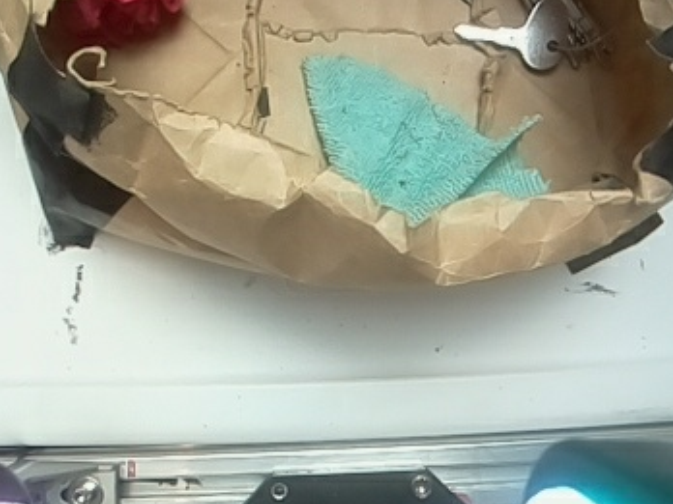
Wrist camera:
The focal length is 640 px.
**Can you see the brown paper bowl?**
yes

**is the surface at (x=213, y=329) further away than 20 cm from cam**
yes

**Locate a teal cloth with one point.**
(x=412, y=134)

